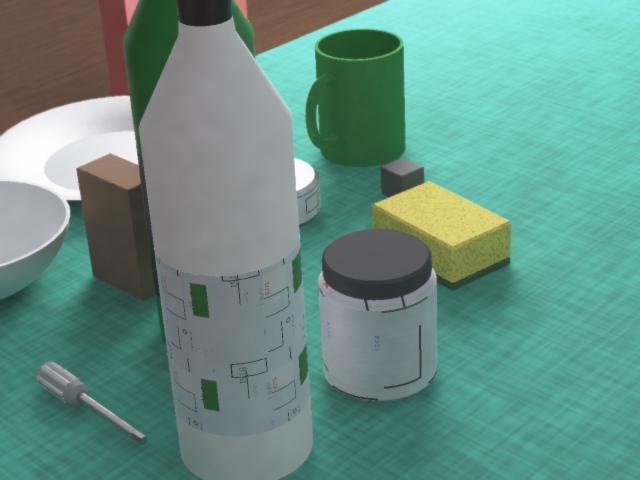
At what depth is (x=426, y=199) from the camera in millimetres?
1071

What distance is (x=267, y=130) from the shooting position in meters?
0.726

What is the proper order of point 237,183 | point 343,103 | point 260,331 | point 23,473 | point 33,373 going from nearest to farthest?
point 237,183 < point 260,331 < point 23,473 < point 33,373 < point 343,103

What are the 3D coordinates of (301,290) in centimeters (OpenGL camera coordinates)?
(-1.1, -3.1, -79.9)

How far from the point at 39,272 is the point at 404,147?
1.267ft

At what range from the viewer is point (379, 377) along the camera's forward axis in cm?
88.1

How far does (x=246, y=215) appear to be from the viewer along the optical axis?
0.737 m

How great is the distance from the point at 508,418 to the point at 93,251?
0.371m

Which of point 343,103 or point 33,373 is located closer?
point 33,373

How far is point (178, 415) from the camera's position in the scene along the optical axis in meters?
0.831

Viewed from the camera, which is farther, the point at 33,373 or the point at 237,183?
the point at 33,373

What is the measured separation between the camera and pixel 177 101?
28.29 inches

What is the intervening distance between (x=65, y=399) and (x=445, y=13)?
0.835 metres

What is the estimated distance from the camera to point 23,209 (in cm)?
110.8

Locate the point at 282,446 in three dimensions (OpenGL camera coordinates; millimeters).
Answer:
(-24, -130, -823)

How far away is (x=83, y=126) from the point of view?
131.0cm

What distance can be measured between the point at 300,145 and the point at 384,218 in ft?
0.757
